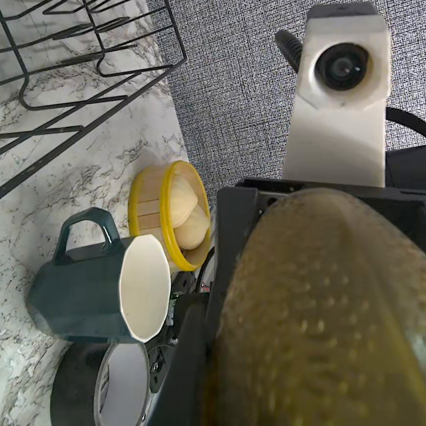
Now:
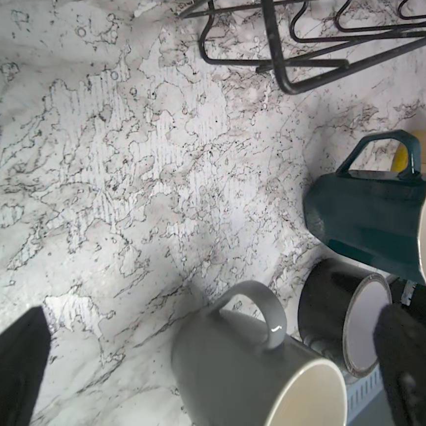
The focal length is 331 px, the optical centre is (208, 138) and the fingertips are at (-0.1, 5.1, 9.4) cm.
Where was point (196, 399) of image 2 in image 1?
out of view
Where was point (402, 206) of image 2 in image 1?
[103, 282]
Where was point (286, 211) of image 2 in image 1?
[4, 329]
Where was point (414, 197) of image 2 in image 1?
[113, 270]
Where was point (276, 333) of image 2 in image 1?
out of view
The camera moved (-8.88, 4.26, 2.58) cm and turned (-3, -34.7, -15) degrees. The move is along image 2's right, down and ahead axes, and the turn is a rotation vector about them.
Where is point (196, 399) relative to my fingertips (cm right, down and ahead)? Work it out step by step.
Match in image 1: out of view, so can't triangulate
Depth ≈ 20.8 cm
Right of the camera ≈ -0.8 cm
Down from the camera ≈ 15.4 cm
Offset = (right, down, depth) − fingertips = (-0.8, 15.4, 20.8) − (-0.1, 5.1, 9.4) = (-0.7, 10.3, 11.4) cm
Between the fingers? no
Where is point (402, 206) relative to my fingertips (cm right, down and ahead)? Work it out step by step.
Match in image 1: (103, 282)
Lens distortion: small
With the camera's turn undone = (103, 282) rotated by (3, 34.7, 15) degrees = (277, 253)
Disparity in x = 277 − 402 = -125 px
Pixels from centre = 277 − 208 = 69 px
Depth = (focal length × move right − pixels from centre × move ahead) / disparity = (331 × (-8.88) − 69 × 2.58) / (-125) = (-2939.28 − 178.02) / (-125) = -3117.3 / (-125) = 24.9 cm
Right of the camera ≈ 14.5 cm
Down from the camera ≈ 4.7 cm
Offset = (right, down, depth) − fingertips = (14.5, 4.7, 24.9) − (-0.1, 5.1, 9.4) = (14.6, -0.4, 15.5) cm
Between the fingers? no
